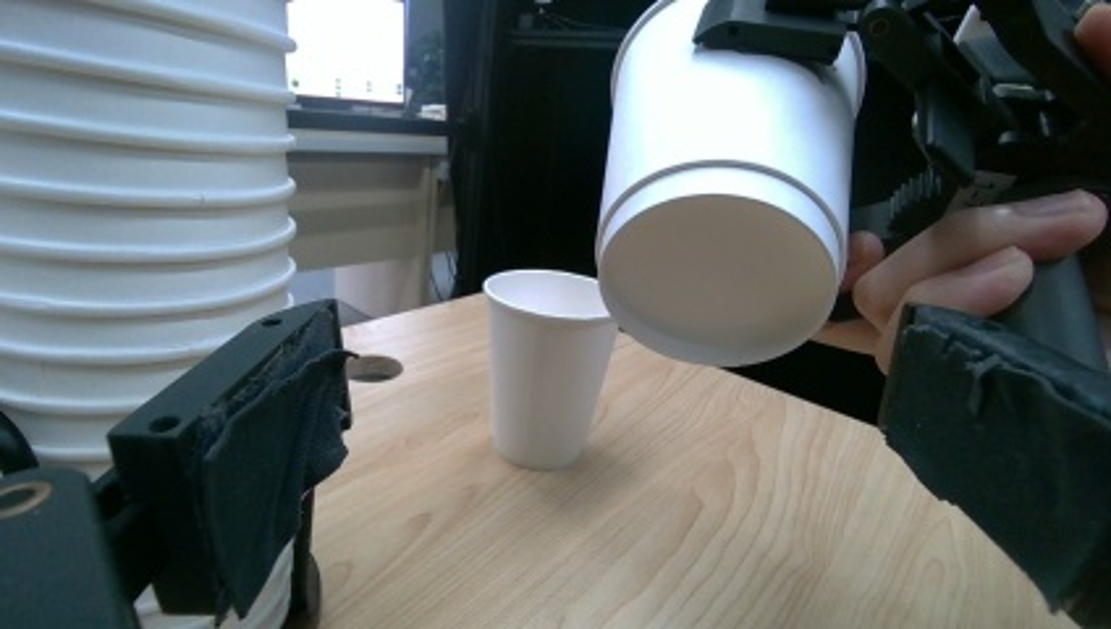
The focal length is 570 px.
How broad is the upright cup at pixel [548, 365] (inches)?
Just about 2.7 inches.
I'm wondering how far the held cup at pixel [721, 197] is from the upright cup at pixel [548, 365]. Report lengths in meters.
That's roughly 0.213 meters.
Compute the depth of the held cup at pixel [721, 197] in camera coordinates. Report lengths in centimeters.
12.4 centimeters from the camera.
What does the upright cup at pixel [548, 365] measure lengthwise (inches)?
5.1 inches, roughly.
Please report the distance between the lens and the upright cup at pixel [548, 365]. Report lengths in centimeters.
32.6 centimeters from the camera.
